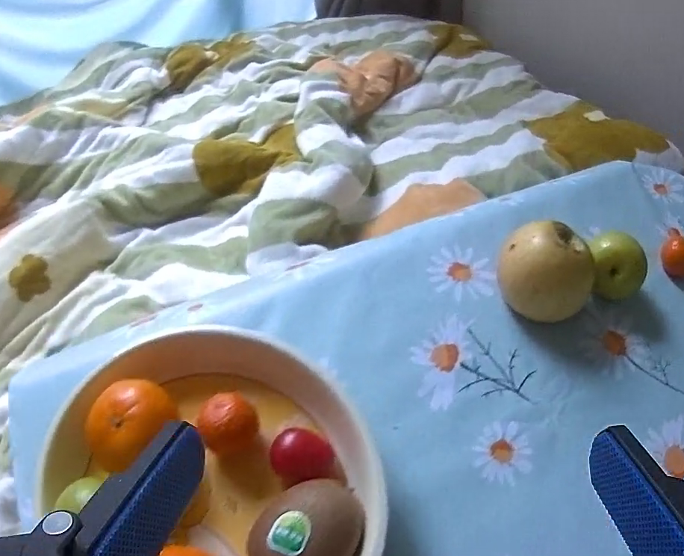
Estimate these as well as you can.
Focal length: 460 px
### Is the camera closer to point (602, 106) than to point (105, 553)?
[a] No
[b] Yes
a

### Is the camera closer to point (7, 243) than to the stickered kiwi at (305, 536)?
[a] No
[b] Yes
a

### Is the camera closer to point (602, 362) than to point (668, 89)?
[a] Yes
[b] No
a

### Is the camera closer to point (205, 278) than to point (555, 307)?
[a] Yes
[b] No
b

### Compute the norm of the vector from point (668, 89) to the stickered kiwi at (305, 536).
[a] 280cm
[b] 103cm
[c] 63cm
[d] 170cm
b

